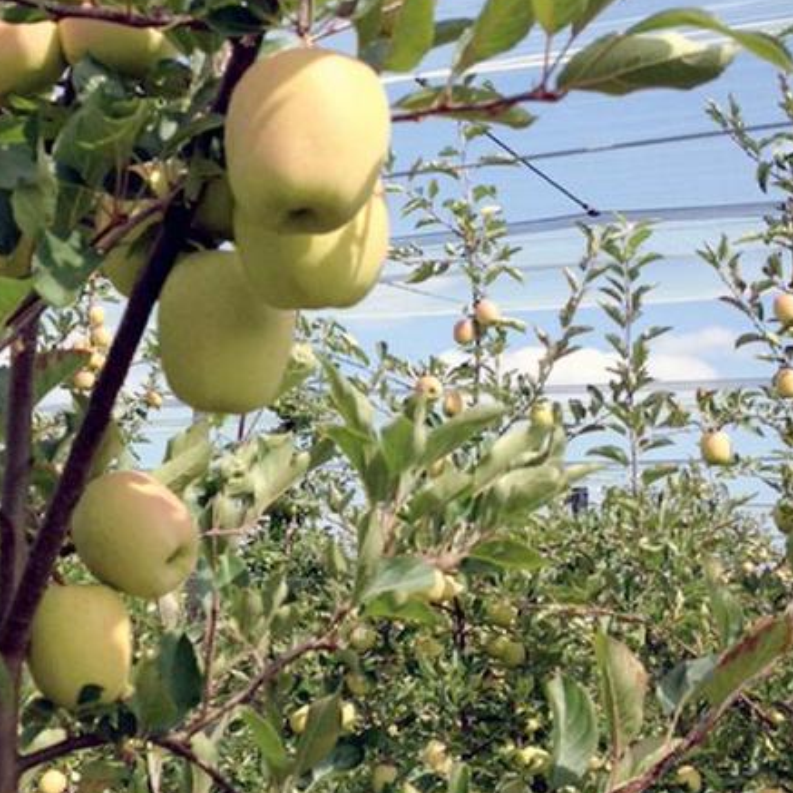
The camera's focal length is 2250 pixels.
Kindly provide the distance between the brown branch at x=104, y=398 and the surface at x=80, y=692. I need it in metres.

0.175 m

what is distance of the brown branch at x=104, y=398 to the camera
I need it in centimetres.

102.7 cm

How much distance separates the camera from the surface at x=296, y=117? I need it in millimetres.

903 mm

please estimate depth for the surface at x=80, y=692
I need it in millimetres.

1113 mm

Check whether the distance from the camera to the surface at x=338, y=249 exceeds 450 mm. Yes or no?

Yes

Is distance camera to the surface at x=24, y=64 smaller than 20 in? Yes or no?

No

